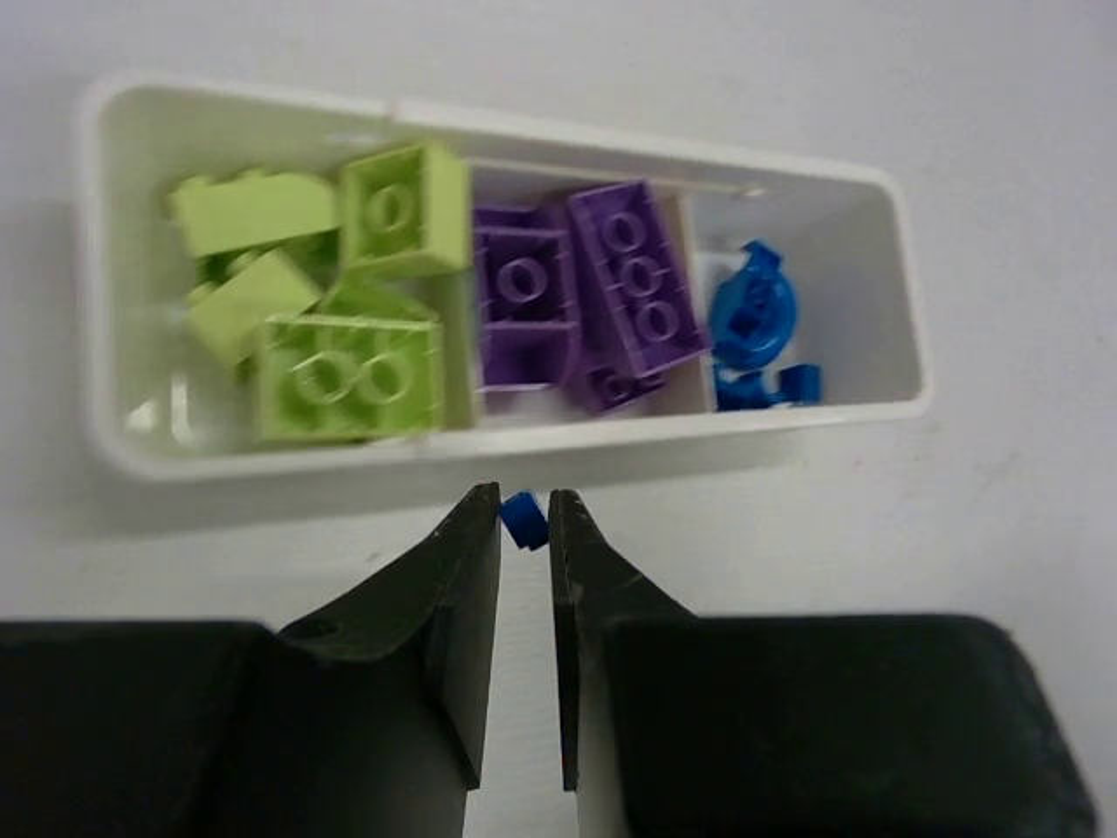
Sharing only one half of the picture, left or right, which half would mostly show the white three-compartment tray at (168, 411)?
Left
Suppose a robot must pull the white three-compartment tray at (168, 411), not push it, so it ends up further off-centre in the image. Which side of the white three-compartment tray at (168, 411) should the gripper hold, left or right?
Left
